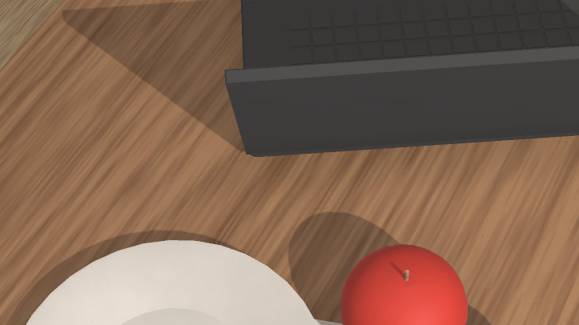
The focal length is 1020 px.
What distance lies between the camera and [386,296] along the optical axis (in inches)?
25.29

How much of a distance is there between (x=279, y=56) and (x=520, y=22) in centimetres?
20.2

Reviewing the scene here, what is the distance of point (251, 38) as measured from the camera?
85.6cm

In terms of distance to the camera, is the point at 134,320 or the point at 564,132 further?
the point at 564,132

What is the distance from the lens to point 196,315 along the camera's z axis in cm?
71.8

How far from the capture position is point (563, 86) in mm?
648

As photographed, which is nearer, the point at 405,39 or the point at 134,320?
the point at 134,320

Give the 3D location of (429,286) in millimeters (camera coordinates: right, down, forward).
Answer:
(88, 78, 644)

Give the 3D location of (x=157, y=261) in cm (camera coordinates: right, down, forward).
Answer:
(-9.4, 7.1, 73.1)

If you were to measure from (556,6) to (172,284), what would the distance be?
1.308 ft

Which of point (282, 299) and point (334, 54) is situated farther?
point (334, 54)

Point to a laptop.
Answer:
(425,22)

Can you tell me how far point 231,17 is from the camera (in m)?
0.89

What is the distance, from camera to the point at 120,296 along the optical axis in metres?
0.72

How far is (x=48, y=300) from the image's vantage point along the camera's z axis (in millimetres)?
712

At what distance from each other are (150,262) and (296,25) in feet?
0.82

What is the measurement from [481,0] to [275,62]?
18.5 centimetres

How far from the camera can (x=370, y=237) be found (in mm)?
755
